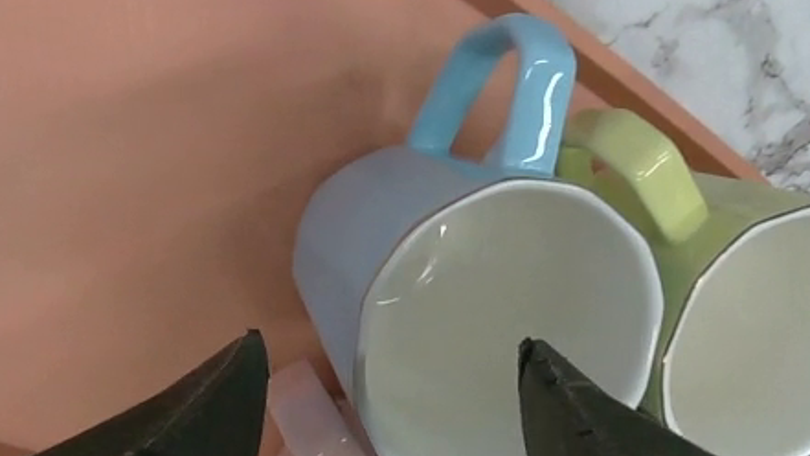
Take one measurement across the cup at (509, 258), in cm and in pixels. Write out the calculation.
Actual size ≈ 7.8 cm
Edge pixels: (319, 332), (617, 217)
Apparent size = √((617 − 319)² + (332 − 217)²) = 319 px
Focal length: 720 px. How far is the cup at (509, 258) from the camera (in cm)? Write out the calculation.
Distance from the camera = focal length × actual size / apparent size = 720 × 7.8 / 319 = 17.6 cm
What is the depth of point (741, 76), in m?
0.331
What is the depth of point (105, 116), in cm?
22.8
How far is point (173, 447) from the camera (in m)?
0.092
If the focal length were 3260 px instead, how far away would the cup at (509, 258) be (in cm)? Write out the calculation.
Distance from the camera = focal length × actual size / apparent size = 3260 × 7.8 / 319 = 79.7 cm
